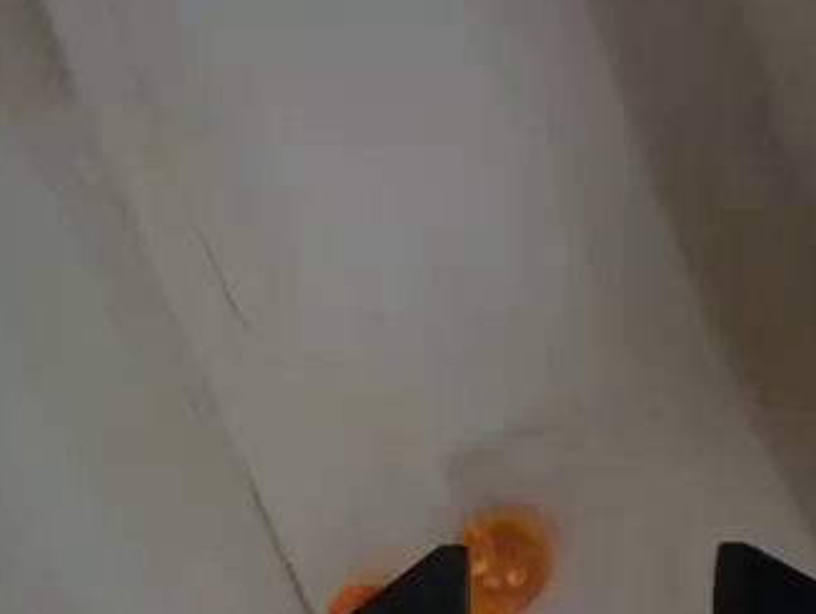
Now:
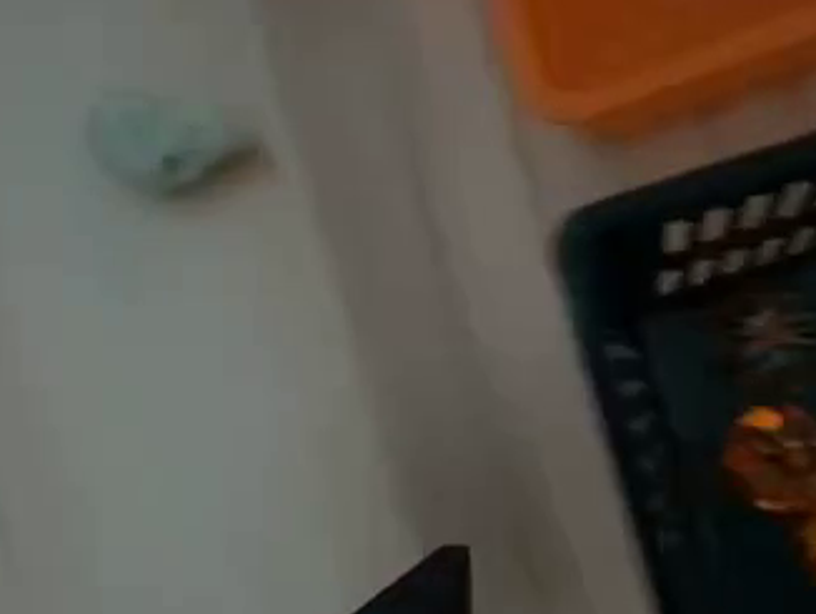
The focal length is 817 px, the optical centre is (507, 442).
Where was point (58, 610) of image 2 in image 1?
[305, 381]
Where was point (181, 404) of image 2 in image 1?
[414, 142]
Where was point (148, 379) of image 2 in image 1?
[374, 117]
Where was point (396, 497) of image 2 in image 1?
[665, 223]
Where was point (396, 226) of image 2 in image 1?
out of view
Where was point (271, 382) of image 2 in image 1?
[514, 104]
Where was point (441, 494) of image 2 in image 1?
[716, 215]
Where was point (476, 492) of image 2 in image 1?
[757, 208]
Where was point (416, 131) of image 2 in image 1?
out of view
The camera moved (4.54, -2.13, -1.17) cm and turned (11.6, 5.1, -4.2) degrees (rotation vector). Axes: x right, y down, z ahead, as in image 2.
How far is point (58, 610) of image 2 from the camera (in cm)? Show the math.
Same point in image 1: (305, 381)
Lens distortion: small
Corrected for the turn = (305, 381) rotated by (-11.6, -5.1, 4.2) degrees = (224, 530)
Disparity in x = 224 - 58 = 166 px
Pixels from centre = 224 - 507 = -283 px
Depth = (focal length * move right - pixels from centre * move ahead) / disparity = (817 * 4.54 - (-283) * (-1.17)) / 166 = (3709.18 - 331.11) / 166 = 3378.07 / 166 = 20.3 cm
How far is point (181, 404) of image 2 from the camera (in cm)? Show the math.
Same point in image 1: (414, 142)
Lens distortion: small
Corrected for the turn = (414, 142) rotated by (-11.6, -5.1, 4.2) degrees = (362, 308)
Disparity in x = 362 - 181 = 181 px
Pixels from centre = 362 - 507 = -145 px
Depth = (focal length * move right - pixels from centre * move ahead) / disparity = (817 * 4.54 - (-145) * (-1.17)) / 181 = (3709.18 - 169.65) / 181 = 3539.53 / 181 = 19.6 cm
